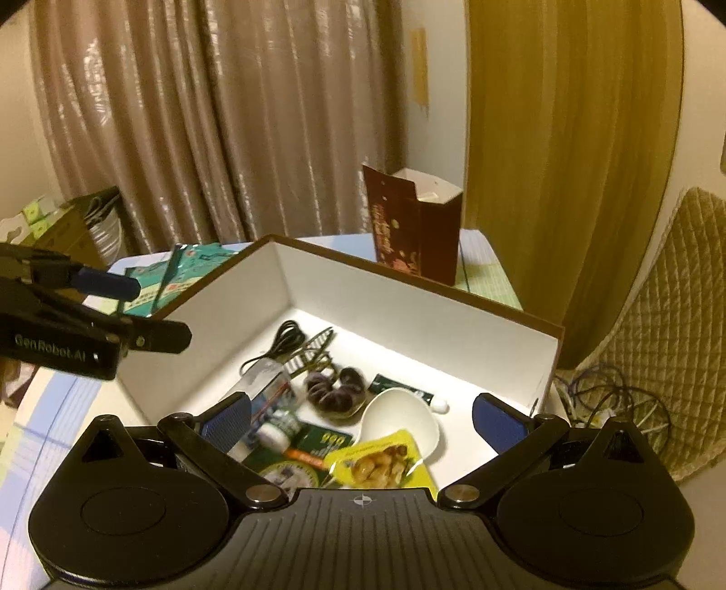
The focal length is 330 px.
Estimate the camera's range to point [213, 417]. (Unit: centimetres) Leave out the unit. 9.7
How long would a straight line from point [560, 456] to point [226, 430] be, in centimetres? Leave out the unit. 10.4
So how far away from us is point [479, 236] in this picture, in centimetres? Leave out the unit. 56.9
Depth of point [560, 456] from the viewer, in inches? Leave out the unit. 3.0
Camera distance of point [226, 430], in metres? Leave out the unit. 0.103
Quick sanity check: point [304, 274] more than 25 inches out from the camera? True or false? False.
